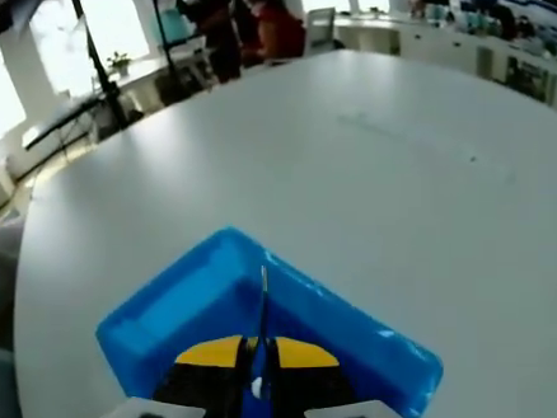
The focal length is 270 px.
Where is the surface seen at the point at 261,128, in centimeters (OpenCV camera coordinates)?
(-2.8, -13.4, 43.9)

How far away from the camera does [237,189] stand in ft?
1.039

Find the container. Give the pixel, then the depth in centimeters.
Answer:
(214, 292), 19.4 centimeters

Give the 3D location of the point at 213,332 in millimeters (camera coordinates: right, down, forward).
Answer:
(-47, 91, 181)

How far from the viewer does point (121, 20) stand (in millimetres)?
2598

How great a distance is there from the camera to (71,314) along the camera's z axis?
20.0 centimetres

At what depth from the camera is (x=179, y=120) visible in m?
0.554

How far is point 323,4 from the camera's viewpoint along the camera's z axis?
3732 mm

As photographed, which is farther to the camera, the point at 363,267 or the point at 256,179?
the point at 256,179

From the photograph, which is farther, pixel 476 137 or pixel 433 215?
pixel 476 137

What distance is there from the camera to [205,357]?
3.15 inches

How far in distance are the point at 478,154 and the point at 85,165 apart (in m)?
0.730

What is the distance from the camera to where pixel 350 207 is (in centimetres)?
26.6

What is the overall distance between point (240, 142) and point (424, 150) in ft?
0.896

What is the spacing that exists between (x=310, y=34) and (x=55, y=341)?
1903 mm

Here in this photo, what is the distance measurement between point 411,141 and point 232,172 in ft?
0.847

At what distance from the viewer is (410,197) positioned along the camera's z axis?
0.264m

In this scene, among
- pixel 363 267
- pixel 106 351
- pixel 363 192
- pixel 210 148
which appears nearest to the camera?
pixel 106 351

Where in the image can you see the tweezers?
(262, 305)
